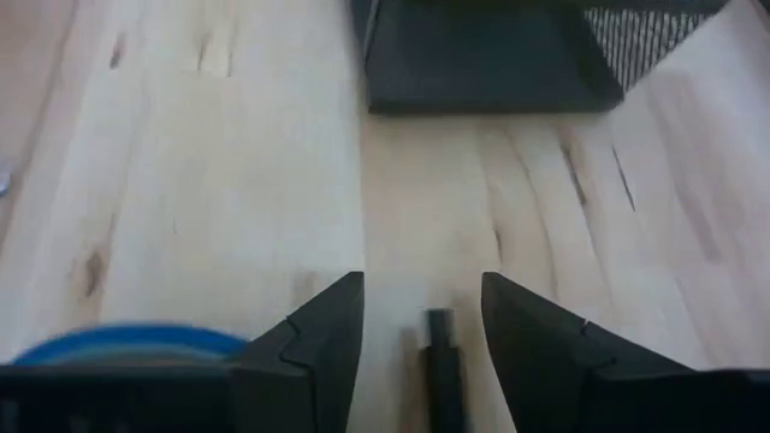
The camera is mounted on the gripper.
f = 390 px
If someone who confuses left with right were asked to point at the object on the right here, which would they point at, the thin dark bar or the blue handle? The blue handle
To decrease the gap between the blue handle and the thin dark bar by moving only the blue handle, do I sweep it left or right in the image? Right
